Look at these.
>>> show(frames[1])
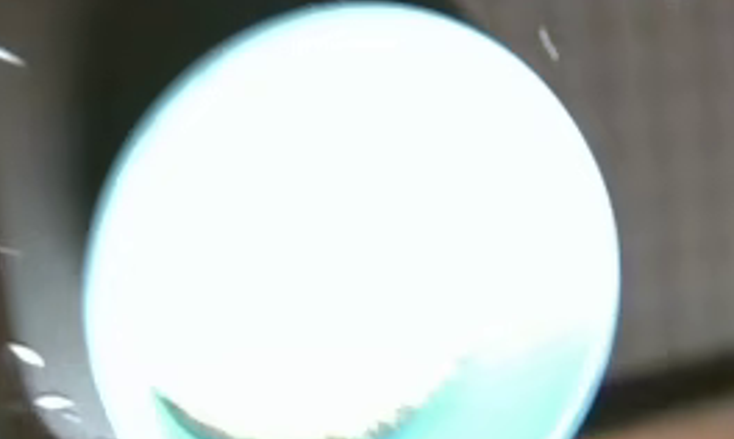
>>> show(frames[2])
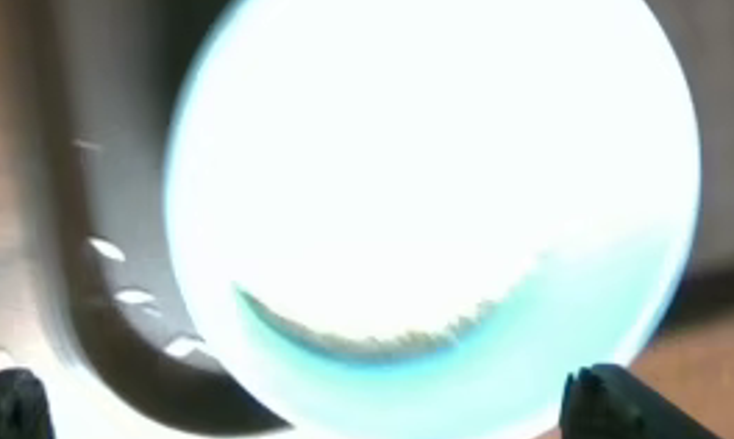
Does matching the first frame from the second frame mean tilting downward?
no
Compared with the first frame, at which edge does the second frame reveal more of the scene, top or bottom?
bottom
